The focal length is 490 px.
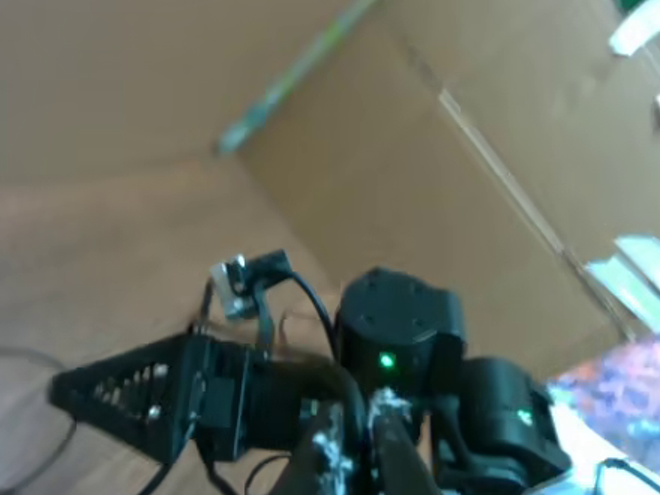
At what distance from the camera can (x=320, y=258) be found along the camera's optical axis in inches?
44.03

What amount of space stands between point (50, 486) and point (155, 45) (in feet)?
1.75

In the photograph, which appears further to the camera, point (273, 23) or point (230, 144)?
point (230, 144)

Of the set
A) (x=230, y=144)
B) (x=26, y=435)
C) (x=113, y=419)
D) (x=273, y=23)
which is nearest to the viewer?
(x=113, y=419)

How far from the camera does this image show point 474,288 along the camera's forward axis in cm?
99.1

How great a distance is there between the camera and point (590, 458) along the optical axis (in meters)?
0.33

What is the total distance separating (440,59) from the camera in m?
0.90

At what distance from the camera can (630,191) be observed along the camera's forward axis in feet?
2.72

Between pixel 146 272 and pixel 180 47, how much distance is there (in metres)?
0.33

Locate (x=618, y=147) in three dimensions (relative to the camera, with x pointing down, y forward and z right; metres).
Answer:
(-0.175, 0.817, 0.506)

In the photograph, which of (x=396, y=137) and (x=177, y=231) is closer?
(x=177, y=231)

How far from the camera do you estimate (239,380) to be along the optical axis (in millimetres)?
279

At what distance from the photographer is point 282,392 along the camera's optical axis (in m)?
0.29

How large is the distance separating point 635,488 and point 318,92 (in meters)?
0.87

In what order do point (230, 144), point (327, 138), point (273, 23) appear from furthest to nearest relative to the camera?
1. point (230, 144)
2. point (327, 138)
3. point (273, 23)

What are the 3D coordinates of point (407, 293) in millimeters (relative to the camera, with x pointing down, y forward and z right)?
(26, 272, 44)

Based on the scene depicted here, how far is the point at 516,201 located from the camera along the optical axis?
0.91 metres

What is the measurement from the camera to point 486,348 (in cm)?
101.7

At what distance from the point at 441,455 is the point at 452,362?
61 mm

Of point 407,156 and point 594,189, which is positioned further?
point 407,156

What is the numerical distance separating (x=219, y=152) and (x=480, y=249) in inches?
23.76

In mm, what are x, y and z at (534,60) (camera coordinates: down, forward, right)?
(-329, 834, 360)

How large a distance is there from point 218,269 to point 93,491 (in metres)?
0.38
